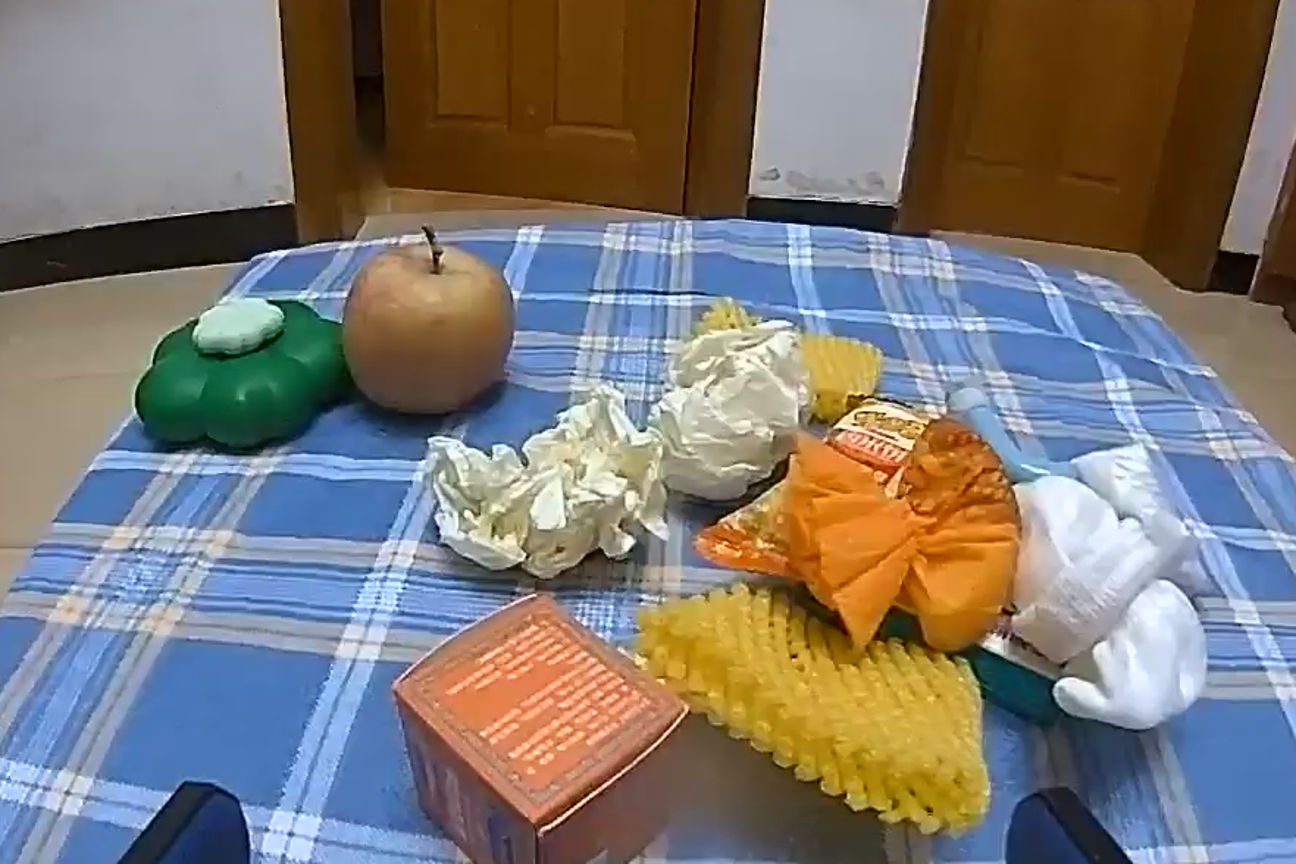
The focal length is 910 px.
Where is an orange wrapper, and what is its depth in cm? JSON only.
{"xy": [882, 529], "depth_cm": 22.6}
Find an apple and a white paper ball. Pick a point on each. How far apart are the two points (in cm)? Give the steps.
Apple: at (429, 331), depth: about 31.6 cm
White paper ball: at (728, 419), depth: about 28.6 cm
Difference across the image: about 11.0 cm
Depth difference = 31.6 - 28.6 = 3.0 cm
Distance = sqrt(difference across the image^2 + depth difference^2) = sqrt(11.0^2 + 3.0^2) = 11.4 cm
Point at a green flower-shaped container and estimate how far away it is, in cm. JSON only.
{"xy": [243, 375], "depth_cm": 32.2}
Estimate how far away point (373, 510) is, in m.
0.300
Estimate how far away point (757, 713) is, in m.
0.186
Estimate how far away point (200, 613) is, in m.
0.256
